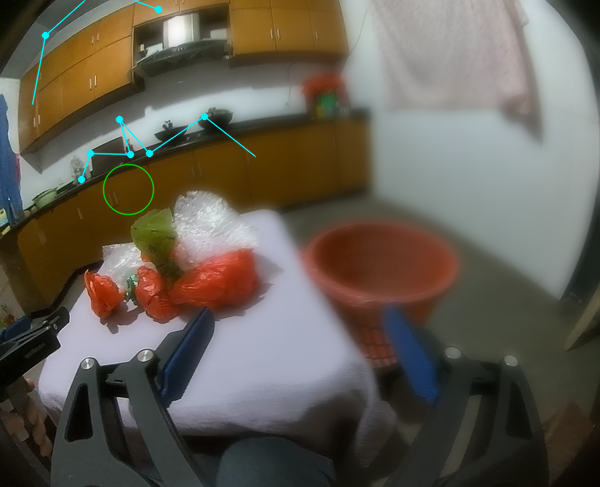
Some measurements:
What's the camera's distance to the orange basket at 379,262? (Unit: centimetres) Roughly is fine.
Roughly 53cm.

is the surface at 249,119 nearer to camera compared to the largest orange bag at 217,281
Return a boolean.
False

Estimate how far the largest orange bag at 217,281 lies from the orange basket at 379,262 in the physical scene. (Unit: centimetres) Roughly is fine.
Roughly 38cm.

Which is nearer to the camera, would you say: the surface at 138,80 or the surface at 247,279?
The surface at 247,279.

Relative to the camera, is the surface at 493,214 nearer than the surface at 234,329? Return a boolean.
False

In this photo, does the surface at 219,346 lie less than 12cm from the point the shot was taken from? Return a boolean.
False

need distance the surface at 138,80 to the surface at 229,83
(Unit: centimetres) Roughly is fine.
Roughly 89cm.

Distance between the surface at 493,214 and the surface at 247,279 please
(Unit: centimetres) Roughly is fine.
Roughly 139cm.

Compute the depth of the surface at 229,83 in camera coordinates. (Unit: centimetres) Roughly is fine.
Roughly 175cm.

